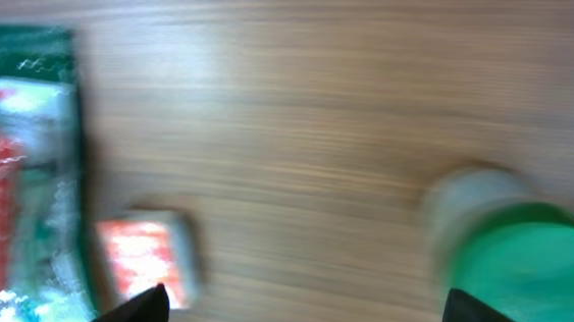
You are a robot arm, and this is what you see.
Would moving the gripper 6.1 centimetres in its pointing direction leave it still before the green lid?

no

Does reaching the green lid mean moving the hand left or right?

right

